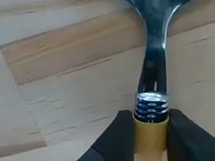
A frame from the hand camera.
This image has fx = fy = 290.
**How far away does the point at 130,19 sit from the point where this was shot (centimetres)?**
9.7 cm

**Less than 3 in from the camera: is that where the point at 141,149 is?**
no

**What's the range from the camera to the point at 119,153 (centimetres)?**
7.1 cm

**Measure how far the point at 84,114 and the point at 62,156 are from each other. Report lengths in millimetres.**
23 mm

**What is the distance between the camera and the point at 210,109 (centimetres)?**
11.1 cm

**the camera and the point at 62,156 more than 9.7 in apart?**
no

